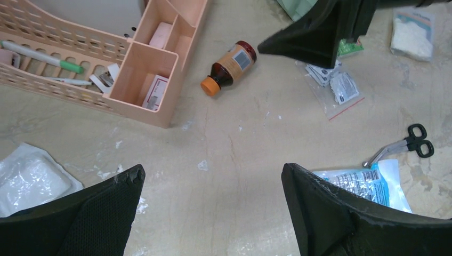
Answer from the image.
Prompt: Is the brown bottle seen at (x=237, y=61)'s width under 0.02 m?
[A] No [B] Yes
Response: [A] No

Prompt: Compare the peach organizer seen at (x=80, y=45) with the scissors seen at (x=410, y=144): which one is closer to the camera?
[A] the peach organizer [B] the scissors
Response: [A] the peach organizer

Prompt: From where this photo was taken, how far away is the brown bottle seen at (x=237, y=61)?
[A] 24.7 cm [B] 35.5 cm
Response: [B] 35.5 cm

